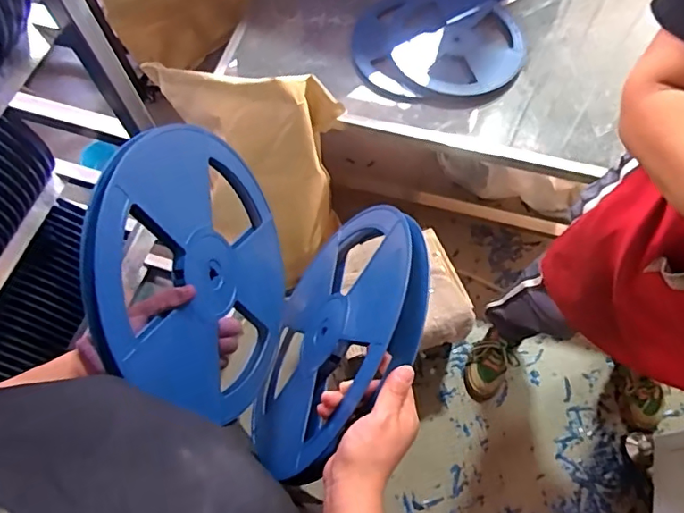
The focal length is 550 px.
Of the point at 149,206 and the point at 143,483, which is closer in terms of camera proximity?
the point at 143,483

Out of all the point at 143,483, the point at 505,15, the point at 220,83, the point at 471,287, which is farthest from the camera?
the point at 471,287

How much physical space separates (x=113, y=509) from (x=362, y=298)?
13.33 inches

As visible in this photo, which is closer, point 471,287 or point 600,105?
point 600,105

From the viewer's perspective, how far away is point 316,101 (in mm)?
1140

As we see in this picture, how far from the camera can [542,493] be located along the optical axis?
4.147 feet

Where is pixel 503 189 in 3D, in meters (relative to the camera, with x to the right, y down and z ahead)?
(0.445, -0.186, 1.510)

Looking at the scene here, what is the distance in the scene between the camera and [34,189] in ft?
3.056

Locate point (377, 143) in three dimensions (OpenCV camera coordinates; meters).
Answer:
(0.101, -0.324, 1.570)

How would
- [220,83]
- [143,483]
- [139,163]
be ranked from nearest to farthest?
[143,483]
[139,163]
[220,83]

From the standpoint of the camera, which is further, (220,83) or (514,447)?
(514,447)

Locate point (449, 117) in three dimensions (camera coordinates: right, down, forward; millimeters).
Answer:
(238, -307, 1208)

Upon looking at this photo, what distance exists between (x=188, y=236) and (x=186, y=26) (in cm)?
141.6

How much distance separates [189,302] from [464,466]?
971 millimetres

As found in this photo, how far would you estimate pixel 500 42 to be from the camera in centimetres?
125.6

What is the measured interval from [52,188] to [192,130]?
1.794 feet

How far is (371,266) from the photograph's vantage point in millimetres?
591

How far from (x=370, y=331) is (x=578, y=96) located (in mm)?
919

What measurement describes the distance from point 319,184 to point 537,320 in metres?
0.563

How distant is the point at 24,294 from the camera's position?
1.031 m

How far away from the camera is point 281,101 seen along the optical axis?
1.113m

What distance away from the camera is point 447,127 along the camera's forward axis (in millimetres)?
1206

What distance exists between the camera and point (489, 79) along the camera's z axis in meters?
1.215
